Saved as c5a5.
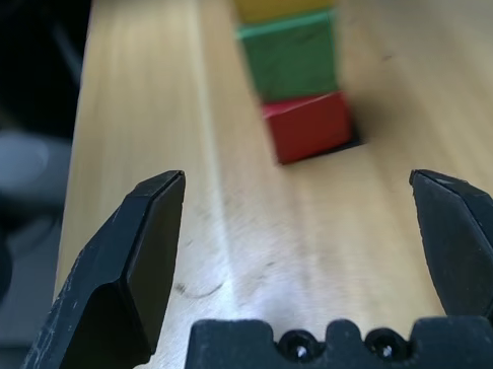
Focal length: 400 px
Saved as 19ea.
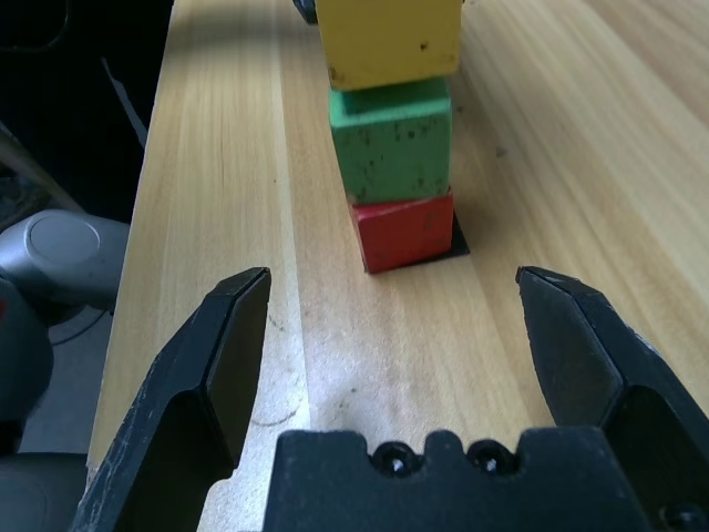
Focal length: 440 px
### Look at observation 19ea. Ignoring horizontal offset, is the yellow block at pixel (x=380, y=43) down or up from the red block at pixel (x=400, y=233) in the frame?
up

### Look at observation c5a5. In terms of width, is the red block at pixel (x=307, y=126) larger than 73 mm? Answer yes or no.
no

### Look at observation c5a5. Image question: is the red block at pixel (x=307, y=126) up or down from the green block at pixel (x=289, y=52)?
down

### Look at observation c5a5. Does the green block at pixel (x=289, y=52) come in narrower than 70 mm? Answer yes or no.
yes

